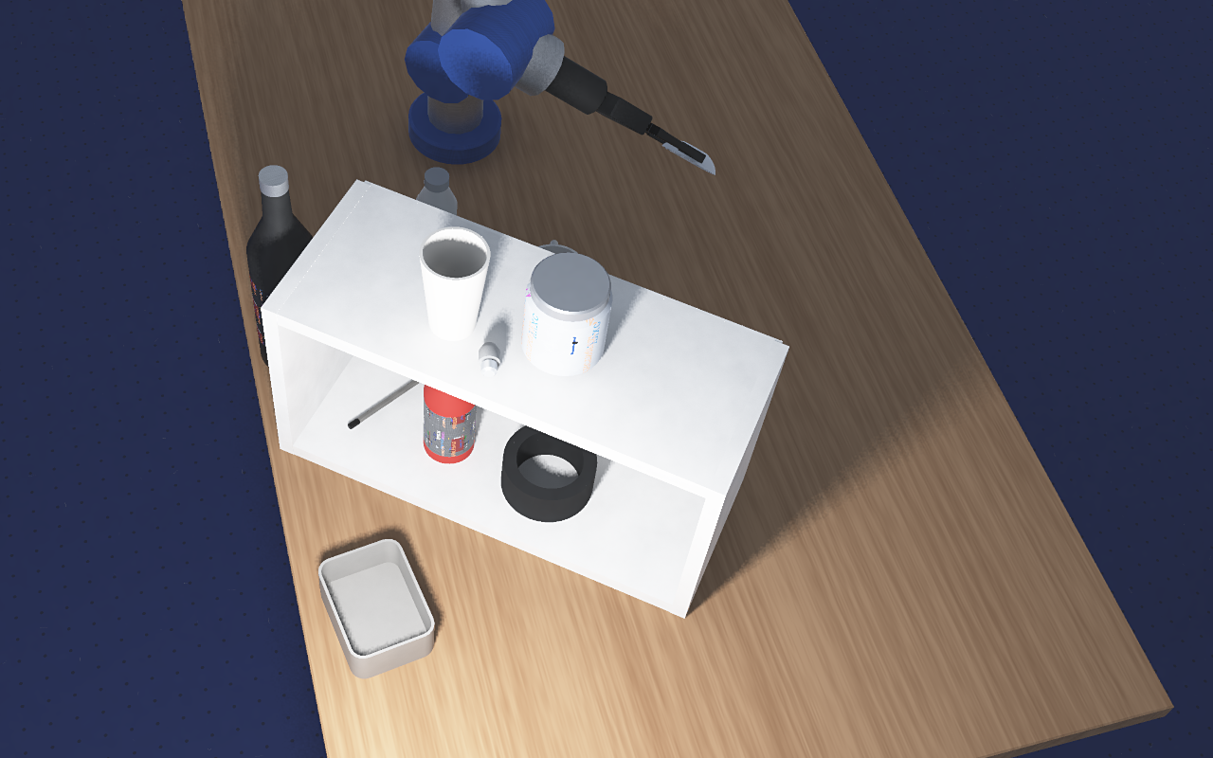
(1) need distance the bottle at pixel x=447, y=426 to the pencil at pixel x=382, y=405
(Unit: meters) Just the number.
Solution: 0.13
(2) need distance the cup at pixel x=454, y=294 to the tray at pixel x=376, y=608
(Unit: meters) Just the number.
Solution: 0.38
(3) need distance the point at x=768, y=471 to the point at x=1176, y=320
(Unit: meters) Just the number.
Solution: 1.74
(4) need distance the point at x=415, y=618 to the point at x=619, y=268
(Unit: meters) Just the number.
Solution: 0.56
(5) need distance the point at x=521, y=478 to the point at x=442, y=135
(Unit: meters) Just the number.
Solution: 0.57
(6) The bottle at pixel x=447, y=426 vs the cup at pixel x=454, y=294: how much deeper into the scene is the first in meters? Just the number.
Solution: 0.21
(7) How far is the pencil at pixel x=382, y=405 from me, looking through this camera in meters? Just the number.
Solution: 1.67
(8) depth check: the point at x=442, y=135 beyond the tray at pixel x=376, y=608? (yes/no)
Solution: yes
